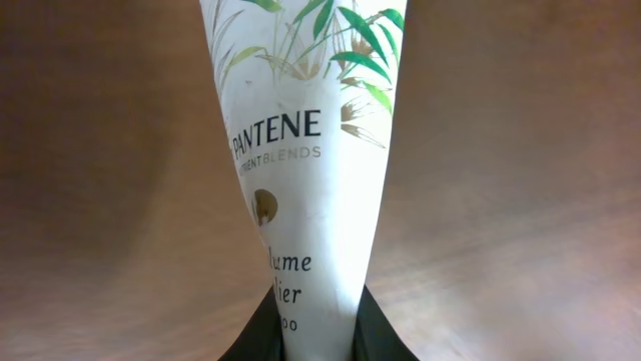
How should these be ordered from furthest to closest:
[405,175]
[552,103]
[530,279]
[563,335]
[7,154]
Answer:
[563,335]
[530,279]
[552,103]
[405,175]
[7,154]

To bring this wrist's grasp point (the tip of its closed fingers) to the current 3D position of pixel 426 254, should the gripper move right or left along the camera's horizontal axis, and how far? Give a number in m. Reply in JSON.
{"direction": "right", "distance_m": 0.074}

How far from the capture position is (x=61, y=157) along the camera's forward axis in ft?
0.511

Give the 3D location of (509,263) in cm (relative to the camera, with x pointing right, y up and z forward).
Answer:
(14.6, -6.4, 25.1)

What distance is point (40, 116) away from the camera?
0.494 ft

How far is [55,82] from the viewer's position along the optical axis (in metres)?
0.150

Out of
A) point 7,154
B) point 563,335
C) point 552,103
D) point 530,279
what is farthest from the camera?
point 563,335

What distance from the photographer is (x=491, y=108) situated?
0.221 metres

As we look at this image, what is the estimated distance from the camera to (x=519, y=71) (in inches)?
8.75

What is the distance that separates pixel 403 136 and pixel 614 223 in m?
0.223

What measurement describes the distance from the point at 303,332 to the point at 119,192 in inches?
5.70

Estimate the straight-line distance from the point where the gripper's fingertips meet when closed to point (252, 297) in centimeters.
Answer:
11.5

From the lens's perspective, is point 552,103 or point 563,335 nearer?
point 552,103

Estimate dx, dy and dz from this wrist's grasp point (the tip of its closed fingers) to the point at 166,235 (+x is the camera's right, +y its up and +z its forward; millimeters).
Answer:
(-83, 4, 81)

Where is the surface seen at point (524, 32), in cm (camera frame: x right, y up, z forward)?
(13.7, 10.1, 21.8)

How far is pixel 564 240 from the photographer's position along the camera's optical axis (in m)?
0.265

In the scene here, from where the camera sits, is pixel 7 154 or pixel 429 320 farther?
pixel 429 320

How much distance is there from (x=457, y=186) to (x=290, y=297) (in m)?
0.189

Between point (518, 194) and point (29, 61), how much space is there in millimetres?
302

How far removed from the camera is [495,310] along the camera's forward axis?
0.256 metres

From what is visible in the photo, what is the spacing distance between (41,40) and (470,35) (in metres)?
0.232

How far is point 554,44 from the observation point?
0.227 m

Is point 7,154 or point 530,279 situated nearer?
point 7,154

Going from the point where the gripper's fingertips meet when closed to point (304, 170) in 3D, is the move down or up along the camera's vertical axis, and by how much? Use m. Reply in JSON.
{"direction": "up", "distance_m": 0.036}

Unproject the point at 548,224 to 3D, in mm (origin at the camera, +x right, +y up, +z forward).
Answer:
(180, -34, 256)

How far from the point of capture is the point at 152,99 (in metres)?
0.163

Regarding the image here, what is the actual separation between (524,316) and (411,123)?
195 mm
